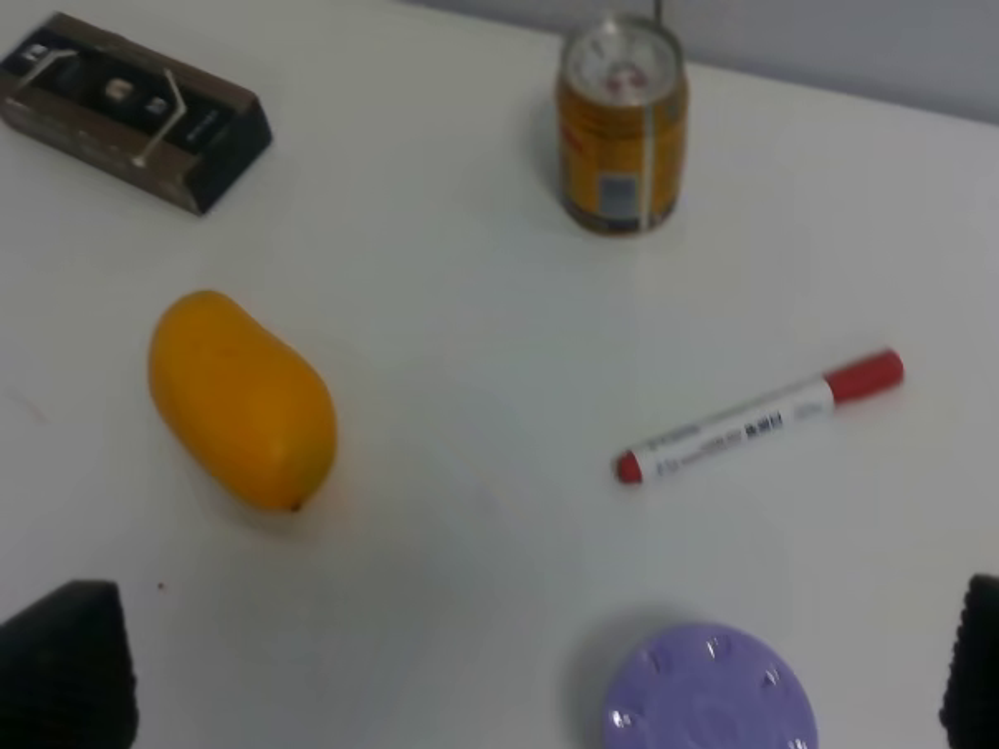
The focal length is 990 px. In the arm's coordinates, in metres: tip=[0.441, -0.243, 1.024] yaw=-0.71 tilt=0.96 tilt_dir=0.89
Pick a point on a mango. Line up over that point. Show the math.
Mango: pixel (252, 412)
Where the gripper would land: below the image
Error right in the image ≈ -0.128 m
Error up in the image ≈ 0.181 m
Image right, in the arm's axes = (cos(yaw), sin(yaw)) = (cos(-0.71), sin(-0.71)) = (0.758, -0.652)
Image up, in the arm's axes = (-sin(yaw), cos(yaw)) = (0.652, 0.758)
Move = error right × image right + error up × image up = -0.128 × (0.758, -0.652) + 0.181 × (0.652, 0.758) = (0.021, 0.221) m
Target = tip + move = (0.441, -0.243) + (0.021, 0.221) = (0.462, -0.022) m
Distance to move = √(0.021² + 0.221²) = 0.222 m
Lined up already (within 0.02 m)? 0.222 ≥ 0.02, so no
